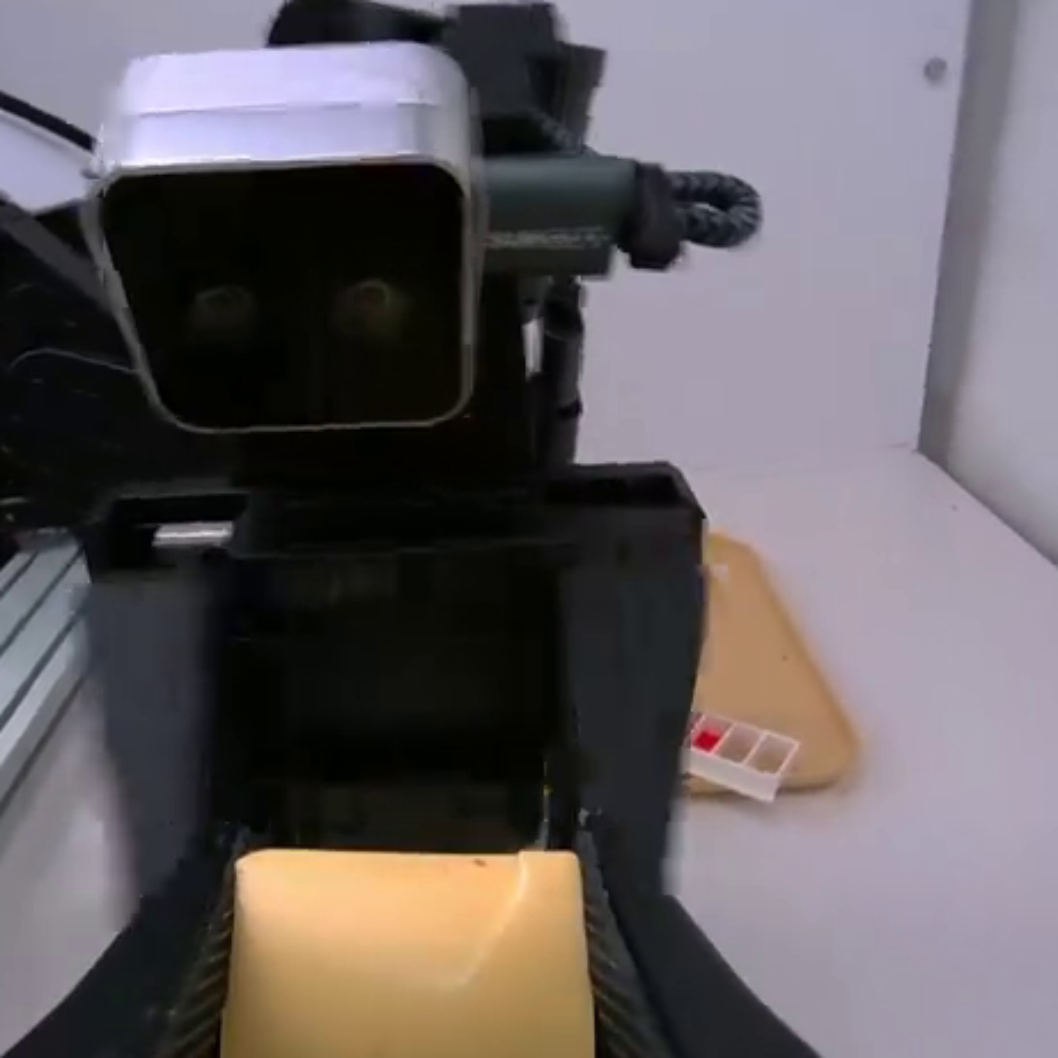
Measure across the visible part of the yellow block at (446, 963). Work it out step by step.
True size ≈ 2.6 cm
Opposite edges: (230, 963), (586, 963)
Apparent size = 586 - 230 = 356 px
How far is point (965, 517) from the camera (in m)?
0.68
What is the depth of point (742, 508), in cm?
74.2
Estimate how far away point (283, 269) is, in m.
0.10
